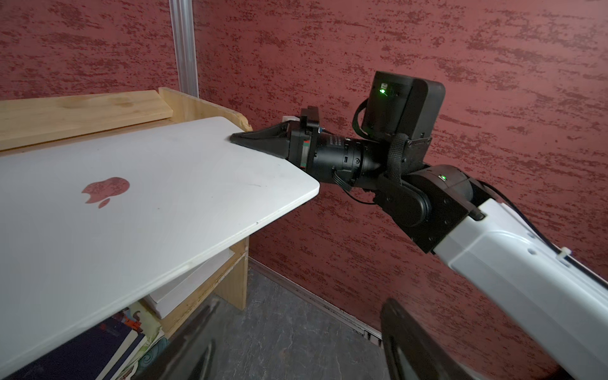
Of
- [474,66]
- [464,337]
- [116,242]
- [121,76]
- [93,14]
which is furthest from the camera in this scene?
[464,337]

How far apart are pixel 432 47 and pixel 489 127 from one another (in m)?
0.153

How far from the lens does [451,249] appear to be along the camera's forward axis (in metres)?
0.174

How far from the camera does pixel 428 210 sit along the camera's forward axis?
0.178 m

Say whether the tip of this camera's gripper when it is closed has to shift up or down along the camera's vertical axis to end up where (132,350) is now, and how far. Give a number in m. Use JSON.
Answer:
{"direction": "down", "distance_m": 0.140}

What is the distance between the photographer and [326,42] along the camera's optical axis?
40.4 cm

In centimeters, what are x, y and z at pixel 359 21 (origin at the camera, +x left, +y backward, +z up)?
(-10.0, -36.9, 27.2)

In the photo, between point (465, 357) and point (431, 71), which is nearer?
point (431, 71)

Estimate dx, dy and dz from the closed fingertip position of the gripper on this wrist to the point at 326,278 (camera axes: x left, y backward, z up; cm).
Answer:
(-7.6, -54.9, -20.5)

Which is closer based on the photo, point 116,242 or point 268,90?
point 116,242

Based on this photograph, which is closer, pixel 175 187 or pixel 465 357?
pixel 175 187

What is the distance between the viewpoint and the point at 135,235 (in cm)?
13.8

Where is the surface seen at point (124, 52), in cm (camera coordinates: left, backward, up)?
(36.2, -43.5, 26.2)

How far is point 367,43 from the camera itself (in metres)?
0.376

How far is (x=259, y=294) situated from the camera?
614mm

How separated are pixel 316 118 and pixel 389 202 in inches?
4.26

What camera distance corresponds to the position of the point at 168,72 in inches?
20.79

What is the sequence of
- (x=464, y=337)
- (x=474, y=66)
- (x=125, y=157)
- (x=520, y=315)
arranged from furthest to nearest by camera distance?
(x=464, y=337), (x=474, y=66), (x=125, y=157), (x=520, y=315)

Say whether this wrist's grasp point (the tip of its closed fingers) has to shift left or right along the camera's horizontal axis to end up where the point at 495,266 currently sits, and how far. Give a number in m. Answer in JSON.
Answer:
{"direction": "right", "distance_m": 0.142}

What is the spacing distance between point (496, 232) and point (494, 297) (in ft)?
0.166

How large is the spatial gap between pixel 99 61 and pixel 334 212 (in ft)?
1.851

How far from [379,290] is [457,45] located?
522 millimetres

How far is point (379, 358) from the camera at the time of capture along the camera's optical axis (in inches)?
20.99

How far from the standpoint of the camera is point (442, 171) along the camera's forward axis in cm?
19.4

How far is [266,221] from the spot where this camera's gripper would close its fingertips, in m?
0.080

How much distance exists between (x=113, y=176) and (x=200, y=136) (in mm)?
98

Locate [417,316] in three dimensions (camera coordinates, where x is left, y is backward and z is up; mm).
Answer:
(-301, -551, -310)
